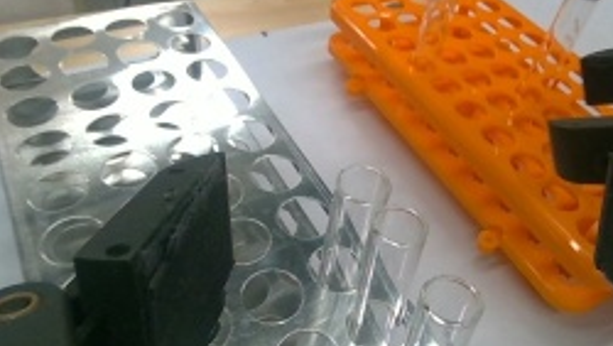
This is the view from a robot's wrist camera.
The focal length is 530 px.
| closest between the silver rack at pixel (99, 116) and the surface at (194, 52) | the silver rack at pixel (99, 116) |
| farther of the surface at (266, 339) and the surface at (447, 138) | the surface at (447, 138) |
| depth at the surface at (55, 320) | 65mm |
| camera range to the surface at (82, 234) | 175mm |
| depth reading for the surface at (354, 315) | 160mm |
